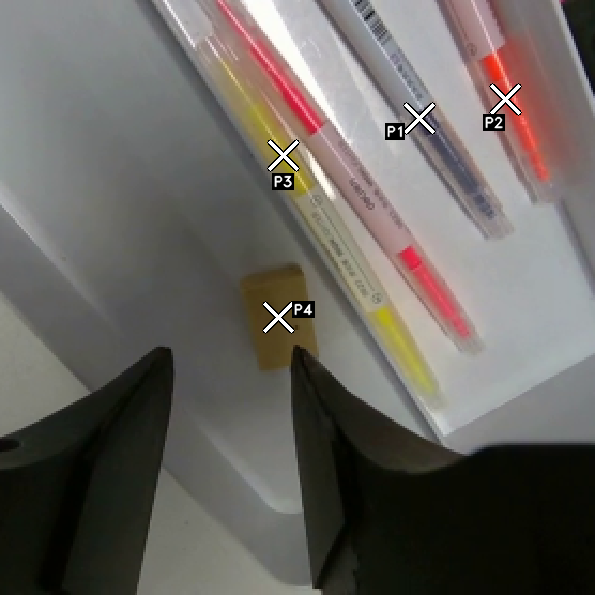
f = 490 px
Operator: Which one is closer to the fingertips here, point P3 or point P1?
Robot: It's point P3 that's closer.
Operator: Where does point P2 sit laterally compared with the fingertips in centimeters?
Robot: For point P2: 8.4 cm right.
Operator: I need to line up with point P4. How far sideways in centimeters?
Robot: That's 1.5 cm right.
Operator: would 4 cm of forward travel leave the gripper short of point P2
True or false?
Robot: True.
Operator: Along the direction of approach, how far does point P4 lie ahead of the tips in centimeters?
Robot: It's 1.9 cm.
